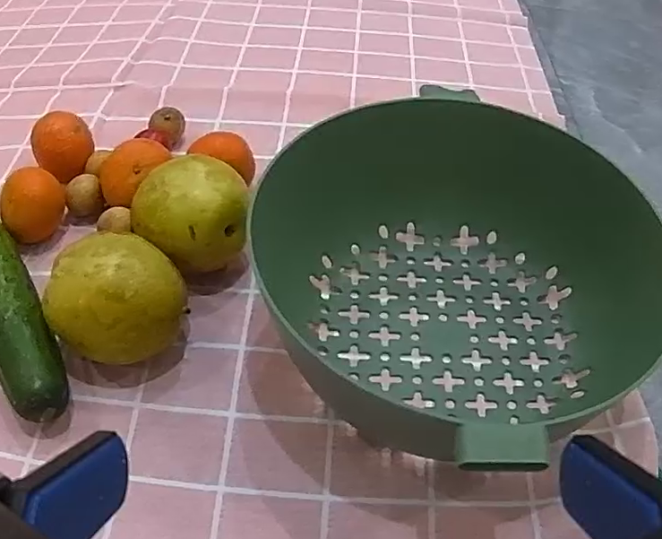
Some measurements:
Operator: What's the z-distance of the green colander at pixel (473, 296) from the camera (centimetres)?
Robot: approx. 36.2 centimeters
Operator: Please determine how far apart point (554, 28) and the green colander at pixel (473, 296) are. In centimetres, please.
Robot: approx. 134.6 centimeters
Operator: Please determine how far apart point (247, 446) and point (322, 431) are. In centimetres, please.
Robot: approx. 3.5 centimeters
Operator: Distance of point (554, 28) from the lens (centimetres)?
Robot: approx. 148.1 centimeters
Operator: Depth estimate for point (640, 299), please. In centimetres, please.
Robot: approx. 29.2 centimeters
